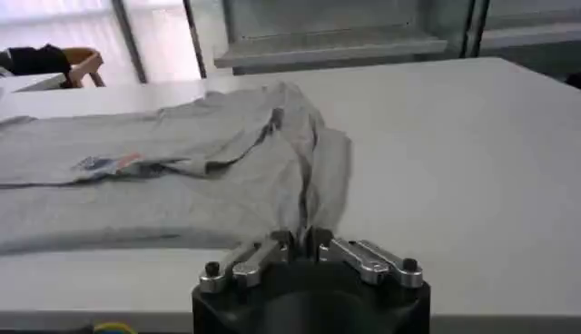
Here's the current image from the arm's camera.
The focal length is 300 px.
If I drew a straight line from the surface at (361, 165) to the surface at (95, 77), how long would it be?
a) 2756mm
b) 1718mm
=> b
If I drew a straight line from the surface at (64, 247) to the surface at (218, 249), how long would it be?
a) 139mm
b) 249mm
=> a
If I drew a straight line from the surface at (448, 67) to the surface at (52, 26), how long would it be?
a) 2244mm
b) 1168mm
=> a
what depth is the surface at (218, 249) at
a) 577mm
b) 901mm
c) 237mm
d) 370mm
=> c
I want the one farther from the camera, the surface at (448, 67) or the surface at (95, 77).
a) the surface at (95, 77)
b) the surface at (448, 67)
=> a
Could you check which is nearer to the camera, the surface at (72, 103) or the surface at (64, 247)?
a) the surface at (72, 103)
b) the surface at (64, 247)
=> b
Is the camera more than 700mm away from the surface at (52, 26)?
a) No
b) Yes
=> b
